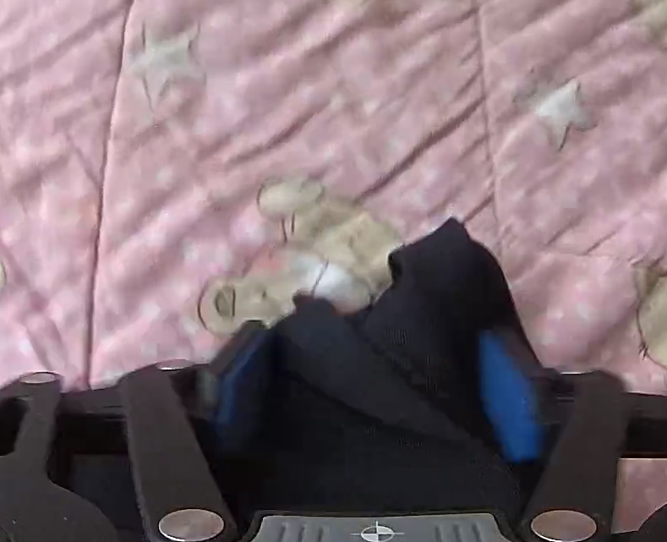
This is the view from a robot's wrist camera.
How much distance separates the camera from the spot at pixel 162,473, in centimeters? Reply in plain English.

Looking through the camera, the spot at pixel 162,473 is about 7.1 centimeters away.

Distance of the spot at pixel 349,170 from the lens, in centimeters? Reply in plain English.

Relative to the camera, the spot at pixel 349,170 sits at a depth of 22.0 centimeters.

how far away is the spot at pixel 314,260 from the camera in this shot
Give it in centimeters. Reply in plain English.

The z-distance from the camera to the spot at pixel 314,260 is 21.1 centimeters.

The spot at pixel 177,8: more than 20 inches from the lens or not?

no

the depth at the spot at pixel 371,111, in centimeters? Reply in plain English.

The spot at pixel 371,111 is at a depth of 22.6 centimeters.

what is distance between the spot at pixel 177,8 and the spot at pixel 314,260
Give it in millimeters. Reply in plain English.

The segment joining the spot at pixel 177,8 and the spot at pixel 314,260 has a length of 118 millimeters.

